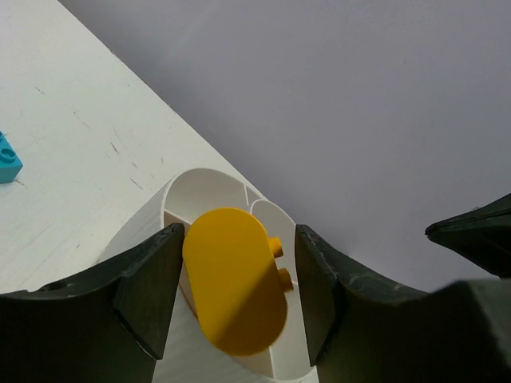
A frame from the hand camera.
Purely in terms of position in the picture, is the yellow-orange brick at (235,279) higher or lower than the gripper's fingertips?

Lower.

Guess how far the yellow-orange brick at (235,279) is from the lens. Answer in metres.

~0.137m.

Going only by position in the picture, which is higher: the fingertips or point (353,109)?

Point (353,109).

